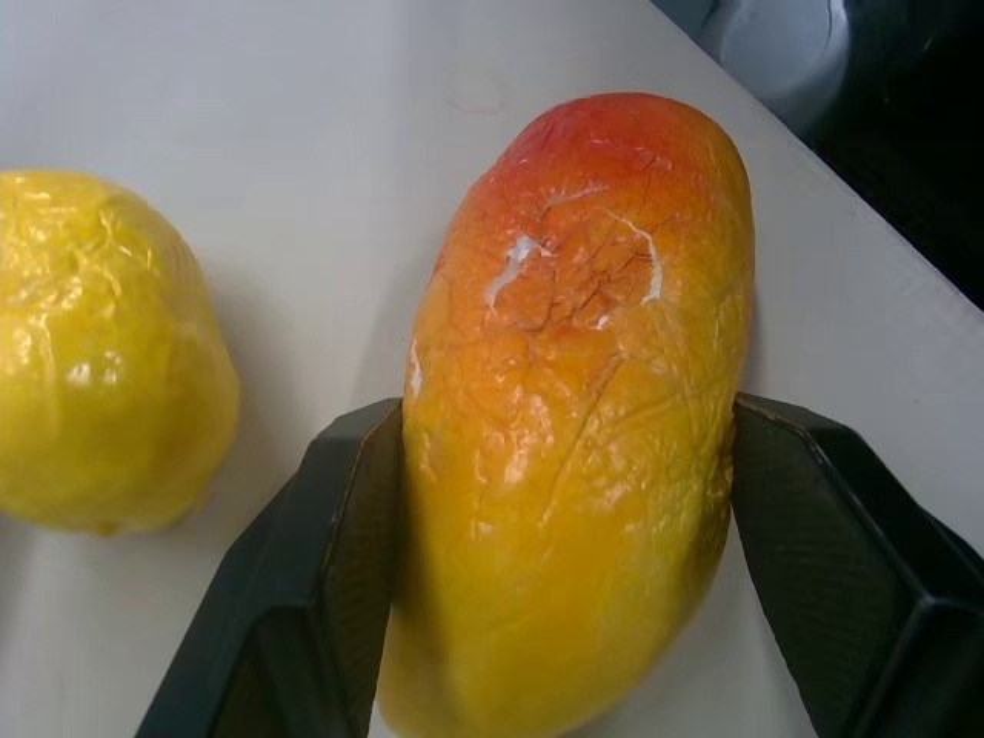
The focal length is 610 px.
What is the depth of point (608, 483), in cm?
7.2
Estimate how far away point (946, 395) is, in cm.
11.5
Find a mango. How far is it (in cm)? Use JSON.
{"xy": [577, 415], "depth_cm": 7.4}
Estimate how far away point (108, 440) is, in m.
0.088
